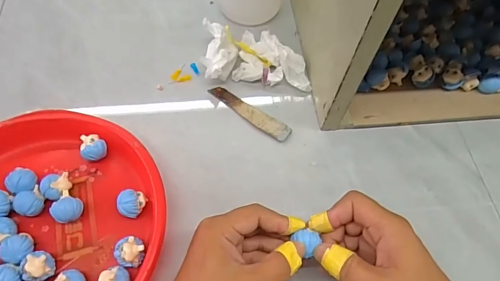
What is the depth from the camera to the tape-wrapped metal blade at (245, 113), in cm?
45.2
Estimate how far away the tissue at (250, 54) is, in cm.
47.2
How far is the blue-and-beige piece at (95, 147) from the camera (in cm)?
40.3
